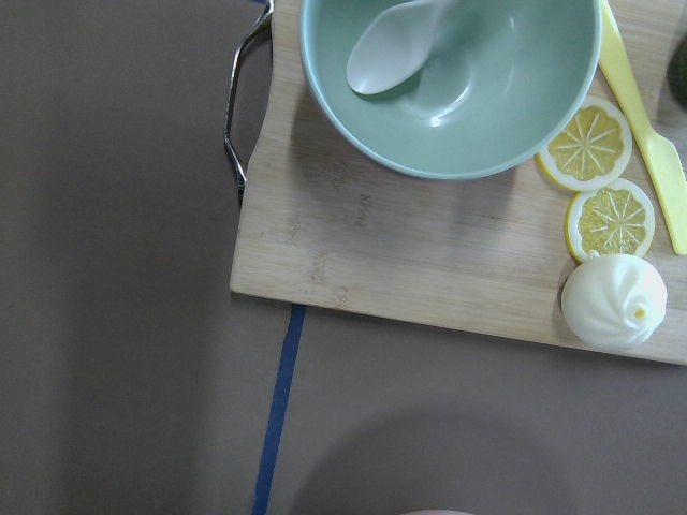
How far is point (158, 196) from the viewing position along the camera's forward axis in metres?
0.301

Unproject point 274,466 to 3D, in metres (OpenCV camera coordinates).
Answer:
(-0.045, 0.137, 0.323)

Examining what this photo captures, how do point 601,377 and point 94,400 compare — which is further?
point 601,377

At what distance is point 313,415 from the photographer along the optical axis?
0.321 meters

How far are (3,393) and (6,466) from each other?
4.8 centimetres

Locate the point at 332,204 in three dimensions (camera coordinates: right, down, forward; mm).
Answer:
(-7, -31, 298)

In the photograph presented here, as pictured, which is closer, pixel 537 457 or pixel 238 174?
pixel 238 174

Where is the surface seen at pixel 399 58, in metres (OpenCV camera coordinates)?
(0.030, -0.104, 0.262)

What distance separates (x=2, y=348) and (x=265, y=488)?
0.186 m

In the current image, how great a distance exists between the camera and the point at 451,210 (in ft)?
1.001

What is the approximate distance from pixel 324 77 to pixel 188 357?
0.188 metres

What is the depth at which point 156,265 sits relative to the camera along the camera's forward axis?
305mm

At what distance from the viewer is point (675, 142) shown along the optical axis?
314mm

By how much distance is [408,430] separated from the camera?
0.327 m

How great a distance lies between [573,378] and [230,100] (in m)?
0.285

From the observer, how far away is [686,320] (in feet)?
1.071

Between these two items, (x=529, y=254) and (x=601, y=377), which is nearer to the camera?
(x=529, y=254)

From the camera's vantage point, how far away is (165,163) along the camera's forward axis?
29.9 cm

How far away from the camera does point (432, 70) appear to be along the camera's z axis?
27.5cm

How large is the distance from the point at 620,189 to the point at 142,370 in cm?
32.2
